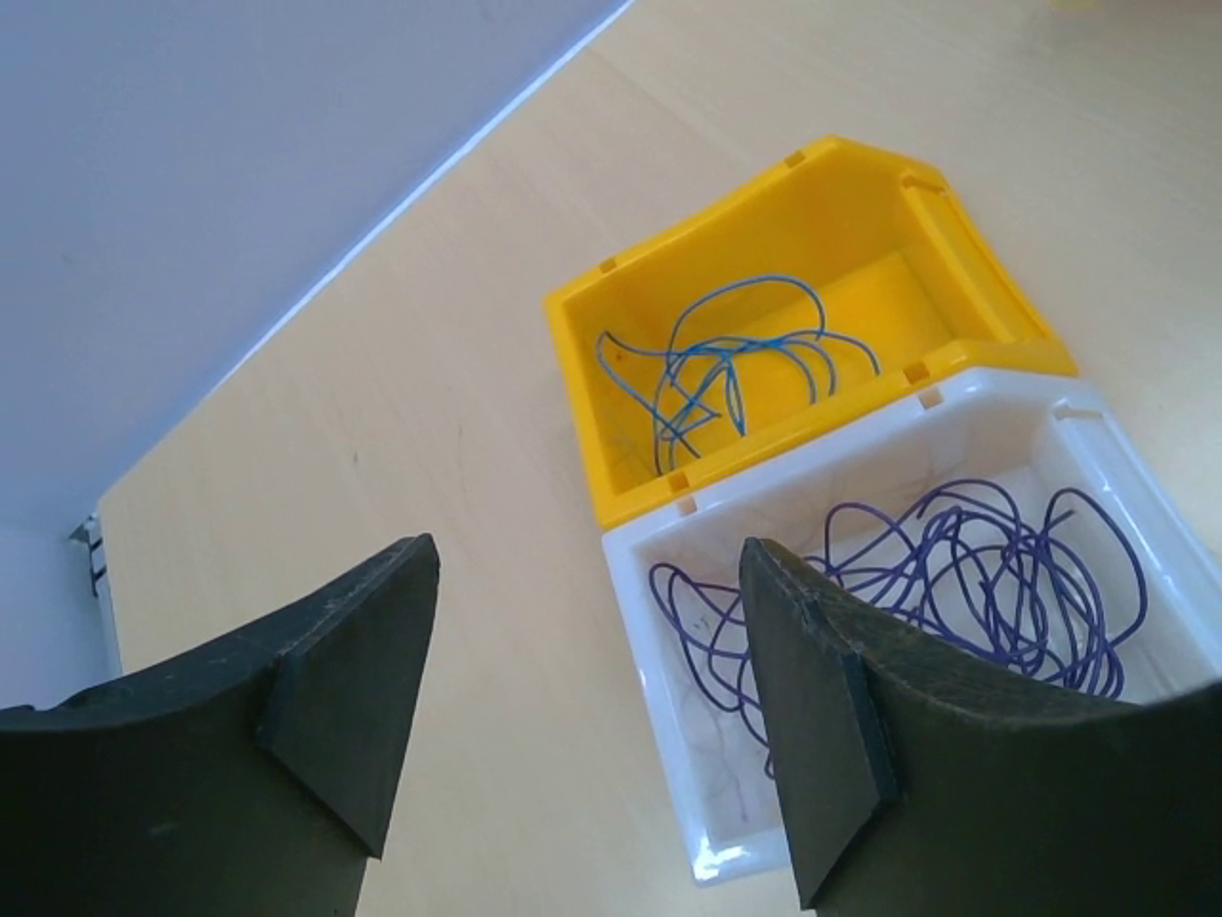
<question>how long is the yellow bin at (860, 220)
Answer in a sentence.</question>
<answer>A ruler laid along the yellow bin at (860, 220) would read about 178 millimetres.</answer>
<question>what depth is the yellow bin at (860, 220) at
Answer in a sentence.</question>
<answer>The yellow bin at (860, 220) lies at roughly 330 millimetres from the camera.</answer>
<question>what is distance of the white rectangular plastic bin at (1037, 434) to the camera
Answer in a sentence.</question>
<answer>The photo places the white rectangular plastic bin at (1037, 434) at a depth of 267 millimetres.</answer>
